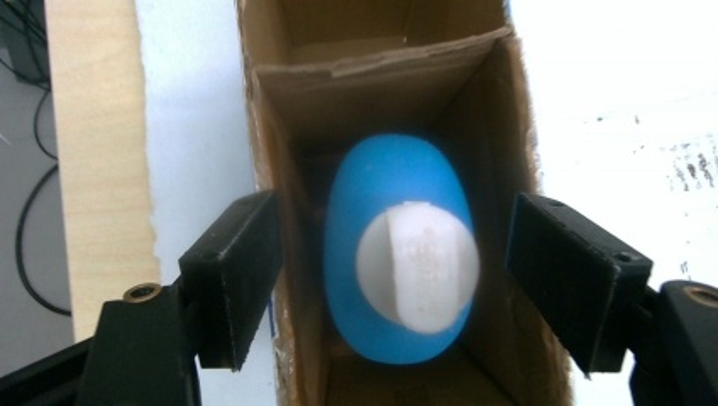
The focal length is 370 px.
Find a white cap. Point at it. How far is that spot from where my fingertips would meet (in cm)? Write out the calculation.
Where the fingertips would meet: at (390, 227), depth ~ 11.4 cm
White cap: at (417, 254), depth ~ 10.4 cm
Ahead = object depth - fingertip depth = 10.4 - 11.4 = -1.0 cm
Right of the fingertips ~ 0.7 cm
Down from the fingertips ~ 0.7 cm
Straight-line distance = sqrt(ahead**2 + right**2 + down**2) = sqrt((-1.0)**2 + 0.7**2 + 0.7**2) = 1.4 cm
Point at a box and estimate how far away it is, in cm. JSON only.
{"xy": [364, 68], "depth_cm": 13.4}
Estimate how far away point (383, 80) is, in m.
0.149
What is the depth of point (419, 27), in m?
0.274
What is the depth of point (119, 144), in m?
0.317
